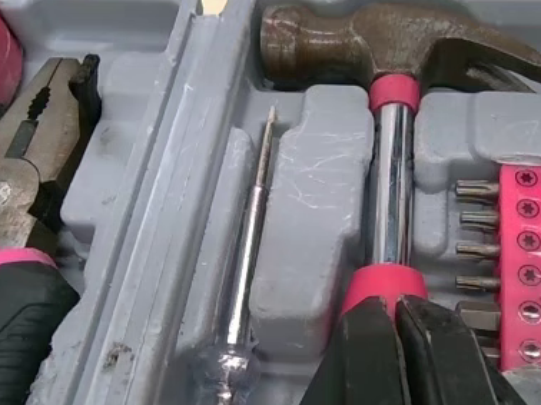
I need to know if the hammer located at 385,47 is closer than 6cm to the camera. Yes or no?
no
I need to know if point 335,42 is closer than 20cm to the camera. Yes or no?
yes
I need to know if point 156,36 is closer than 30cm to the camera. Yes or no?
yes
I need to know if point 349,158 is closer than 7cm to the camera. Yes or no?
no
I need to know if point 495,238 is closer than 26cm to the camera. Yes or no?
yes
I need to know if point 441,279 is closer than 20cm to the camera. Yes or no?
yes
